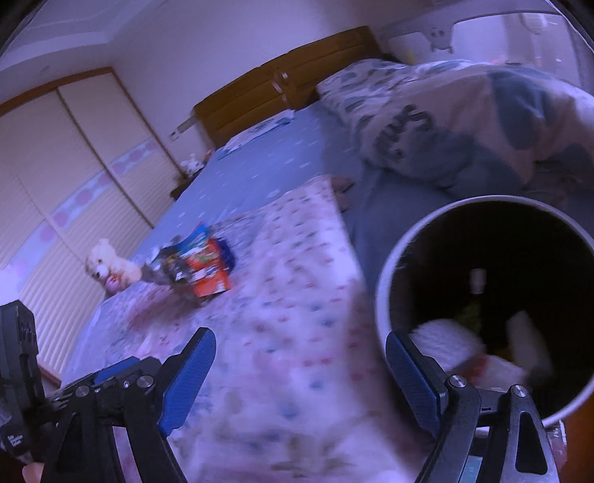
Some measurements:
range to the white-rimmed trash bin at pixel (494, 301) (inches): 8
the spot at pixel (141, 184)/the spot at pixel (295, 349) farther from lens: spot at pixel (141, 184)
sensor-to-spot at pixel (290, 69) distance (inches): 69
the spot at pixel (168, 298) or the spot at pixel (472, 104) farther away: spot at pixel (168, 298)
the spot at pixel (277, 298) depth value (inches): 10
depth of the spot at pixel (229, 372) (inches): 8
